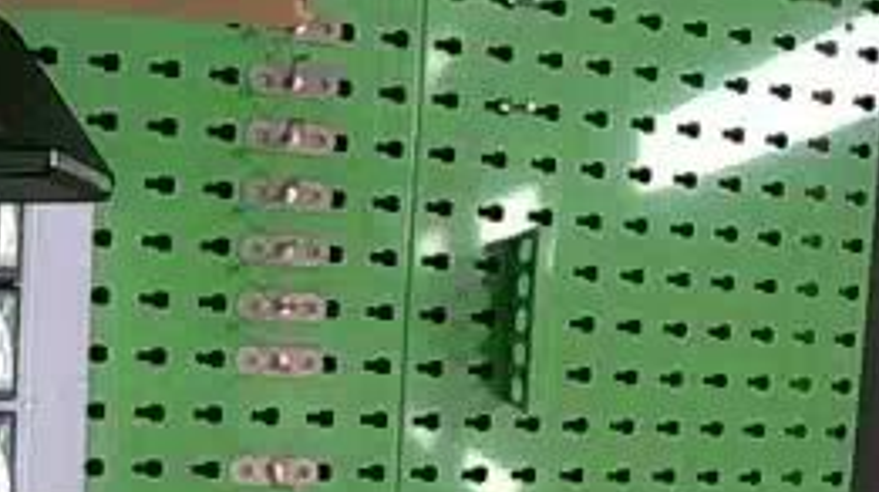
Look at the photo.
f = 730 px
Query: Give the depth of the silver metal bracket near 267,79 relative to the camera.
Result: Approximately 709 mm
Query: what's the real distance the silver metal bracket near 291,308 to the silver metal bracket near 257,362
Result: Approximately 63 mm
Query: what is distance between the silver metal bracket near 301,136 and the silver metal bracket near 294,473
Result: Approximately 335 mm
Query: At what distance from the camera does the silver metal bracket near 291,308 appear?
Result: Approximately 723 mm
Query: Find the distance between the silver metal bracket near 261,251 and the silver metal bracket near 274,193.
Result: Approximately 58 mm
